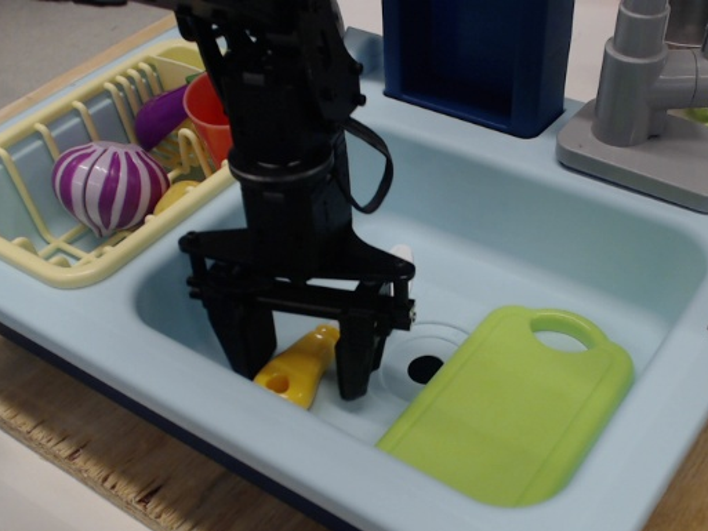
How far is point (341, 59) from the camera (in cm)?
30.1
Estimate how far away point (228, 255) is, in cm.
34.4
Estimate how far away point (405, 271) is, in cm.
33.5
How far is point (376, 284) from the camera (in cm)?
34.6
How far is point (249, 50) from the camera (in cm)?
30.9
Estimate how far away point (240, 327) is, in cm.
36.3
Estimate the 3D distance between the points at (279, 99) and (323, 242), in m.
0.065
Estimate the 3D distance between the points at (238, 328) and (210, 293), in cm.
2.0
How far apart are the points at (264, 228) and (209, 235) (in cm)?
4.2
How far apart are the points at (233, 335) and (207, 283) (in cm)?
2.6
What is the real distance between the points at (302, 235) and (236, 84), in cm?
6.1
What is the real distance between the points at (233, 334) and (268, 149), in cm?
9.3
